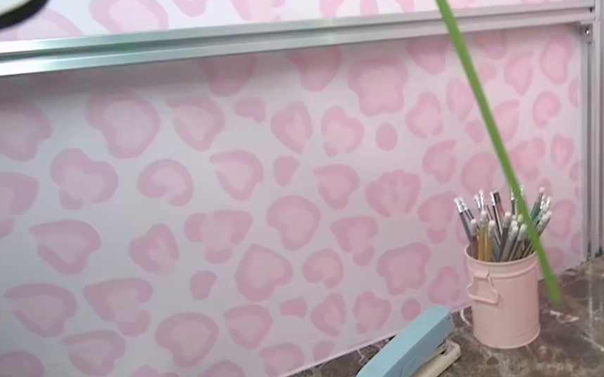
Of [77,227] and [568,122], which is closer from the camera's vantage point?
[77,227]

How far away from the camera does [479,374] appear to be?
51.6 centimetres

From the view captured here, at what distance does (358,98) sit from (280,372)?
0.38m

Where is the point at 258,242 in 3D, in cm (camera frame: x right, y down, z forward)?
(-5.0, 6.8, 67.5)

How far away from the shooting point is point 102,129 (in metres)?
0.62

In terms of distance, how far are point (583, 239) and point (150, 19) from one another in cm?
73.2

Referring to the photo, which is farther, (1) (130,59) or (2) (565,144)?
(2) (565,144)

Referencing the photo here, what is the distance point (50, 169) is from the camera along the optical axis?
2.044 feet

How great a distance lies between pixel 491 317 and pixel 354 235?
23.3 cm

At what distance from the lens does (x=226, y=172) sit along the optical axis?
0.65 metres

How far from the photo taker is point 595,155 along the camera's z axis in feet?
2.35

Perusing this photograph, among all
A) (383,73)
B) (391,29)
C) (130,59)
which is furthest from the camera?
(383,73)

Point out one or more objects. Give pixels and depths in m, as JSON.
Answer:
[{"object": "blue stapler", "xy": [407, 364], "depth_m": 0.507}]

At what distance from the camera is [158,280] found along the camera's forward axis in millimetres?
662

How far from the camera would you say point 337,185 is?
2.228 feet

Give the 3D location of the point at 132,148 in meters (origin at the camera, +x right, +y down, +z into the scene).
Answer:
(-0.181, -0.040, 0.632)

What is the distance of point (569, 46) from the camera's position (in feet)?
2.29

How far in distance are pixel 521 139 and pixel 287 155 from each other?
0.37 metres
